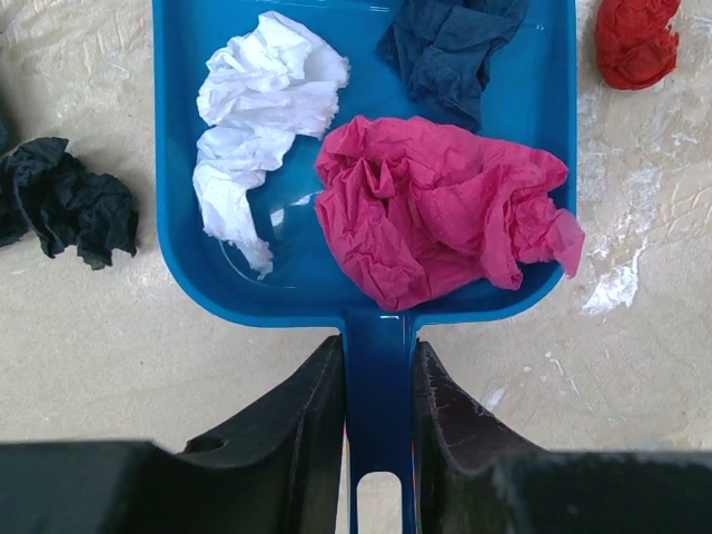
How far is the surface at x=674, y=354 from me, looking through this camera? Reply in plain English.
Along the camera's viewing axis, the surface at x=674, y=354 is 0.177 m out.
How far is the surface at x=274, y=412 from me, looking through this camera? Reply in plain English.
Along the camera's viewing axis, the surface at x=274, y=412 is 0.090 m out.
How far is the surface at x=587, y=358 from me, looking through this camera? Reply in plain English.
Along the camera's viewing axis, the surface at x=587, y=358 is 0.180 m out.
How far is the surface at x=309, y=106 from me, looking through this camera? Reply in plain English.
Along the camera's viewing axis, the surface at x=309, y=106 is 0.132 m out.
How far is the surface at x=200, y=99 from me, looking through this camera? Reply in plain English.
Along the camera's viewing axis, the surface at x=200, y=99 is 0.127 m out.
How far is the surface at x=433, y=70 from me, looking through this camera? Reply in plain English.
Along the camera's viewing axis, the surface at x=433, y=70 is 0.139 m out.
